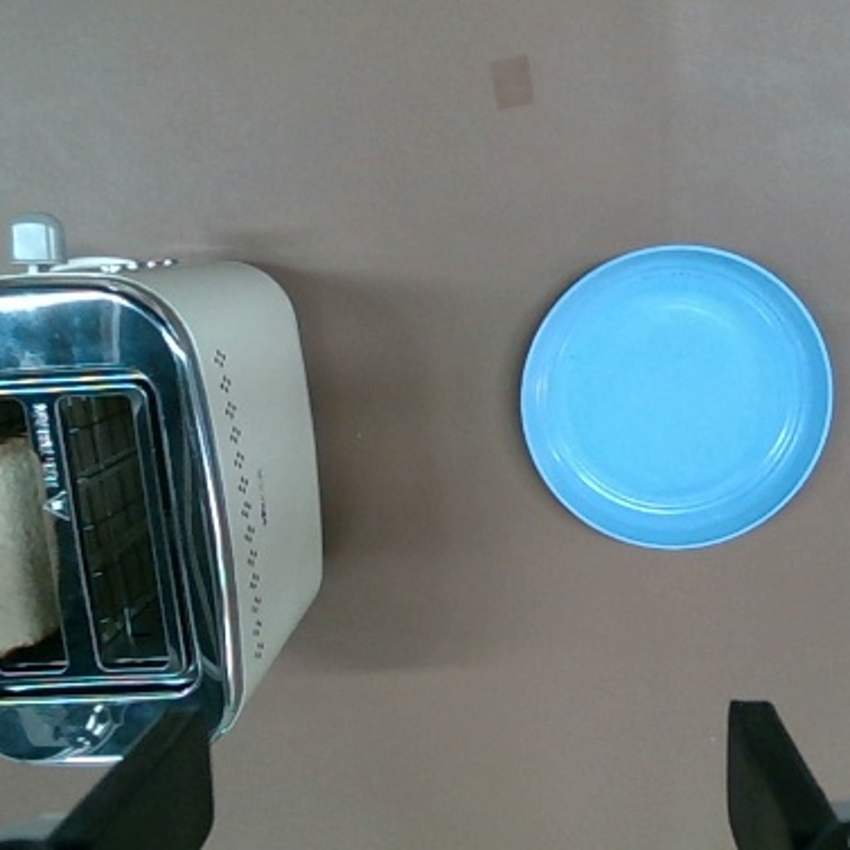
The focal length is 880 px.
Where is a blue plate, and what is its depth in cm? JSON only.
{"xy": [675, 370], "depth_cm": 57.1}
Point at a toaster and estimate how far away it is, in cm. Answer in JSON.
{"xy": [149, 379], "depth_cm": 40.1}
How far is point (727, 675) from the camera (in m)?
0.620
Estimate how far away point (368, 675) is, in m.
0.627
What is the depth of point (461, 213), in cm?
56.3
